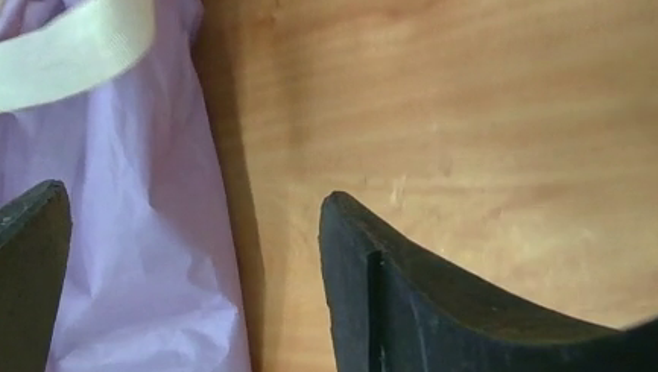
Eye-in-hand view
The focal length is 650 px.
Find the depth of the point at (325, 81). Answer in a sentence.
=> Relative to the camera, the point at (325, 81) sits at a depth of 23.4 centimetres.
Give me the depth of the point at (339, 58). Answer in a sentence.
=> Measured from the camera, the point at (339, 58) is 22.9 centimetres away.
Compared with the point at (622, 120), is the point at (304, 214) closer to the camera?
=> No.
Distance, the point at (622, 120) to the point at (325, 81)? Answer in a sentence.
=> The direct distance between the point at (622, 120) and the point at (325, 81) works out to 9.4 centimetres.
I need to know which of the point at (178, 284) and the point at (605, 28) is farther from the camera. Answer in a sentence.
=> Between the point at (178, 284) and the point at (605, 28), the greater distance from the camera belongs to the point at (178, 284).
